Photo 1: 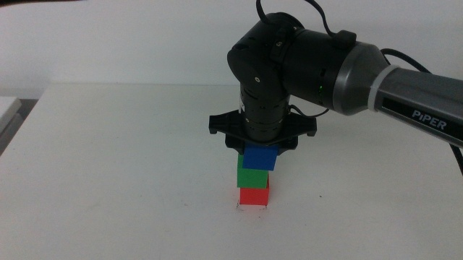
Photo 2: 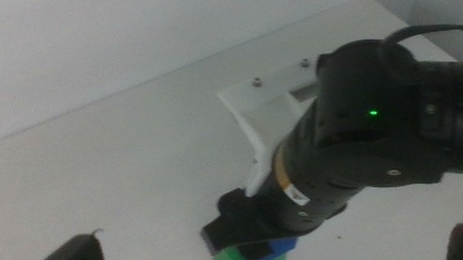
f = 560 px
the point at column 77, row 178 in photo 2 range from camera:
70 cm
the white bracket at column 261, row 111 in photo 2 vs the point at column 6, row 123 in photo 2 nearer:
the white bracket at column 261, row 111 in photo 2
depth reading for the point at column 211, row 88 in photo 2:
80 cm
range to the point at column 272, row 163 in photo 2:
37 cm
